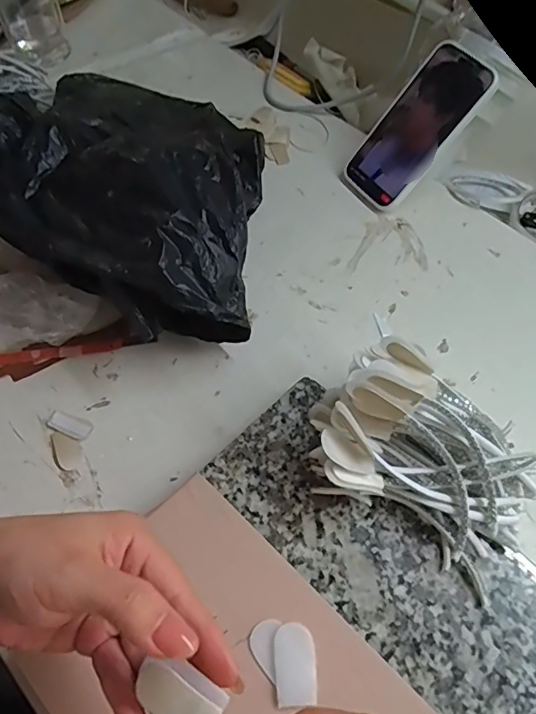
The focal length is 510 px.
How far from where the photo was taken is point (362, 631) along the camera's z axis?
0.329 m

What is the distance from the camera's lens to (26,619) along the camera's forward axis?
0.215m

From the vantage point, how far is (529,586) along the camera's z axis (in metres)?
0.349

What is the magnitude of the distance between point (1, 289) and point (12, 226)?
60 mm

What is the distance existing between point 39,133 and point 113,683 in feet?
1.362

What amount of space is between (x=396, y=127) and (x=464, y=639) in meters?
0.488

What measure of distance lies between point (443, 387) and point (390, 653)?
177 mm

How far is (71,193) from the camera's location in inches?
15.99

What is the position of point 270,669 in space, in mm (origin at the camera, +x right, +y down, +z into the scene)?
(2, 191, 312)

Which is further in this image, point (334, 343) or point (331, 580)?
point (334, 343)

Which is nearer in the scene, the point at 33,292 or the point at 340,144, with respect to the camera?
the point at 33,292

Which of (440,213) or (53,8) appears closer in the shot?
(440,213)

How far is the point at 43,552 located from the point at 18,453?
20.8 cm

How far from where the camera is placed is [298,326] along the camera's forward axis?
0.484 m

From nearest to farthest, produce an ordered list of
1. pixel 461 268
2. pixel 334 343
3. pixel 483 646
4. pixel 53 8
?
pixel 483 646
pixel 334 343
pixel 461 268
pixel 53 8

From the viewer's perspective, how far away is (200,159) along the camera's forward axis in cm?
43.6

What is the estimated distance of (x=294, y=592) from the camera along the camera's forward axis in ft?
1.108

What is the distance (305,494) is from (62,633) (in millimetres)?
182

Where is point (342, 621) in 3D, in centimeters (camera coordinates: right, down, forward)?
(4.9, 17.2, 33.1)

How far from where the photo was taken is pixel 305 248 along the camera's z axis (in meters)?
0.534

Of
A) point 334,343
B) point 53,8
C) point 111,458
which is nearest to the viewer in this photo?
point 111,458

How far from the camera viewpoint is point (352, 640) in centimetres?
32.5

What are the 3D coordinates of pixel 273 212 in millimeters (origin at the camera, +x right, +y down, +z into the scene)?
(6, -159, 561)
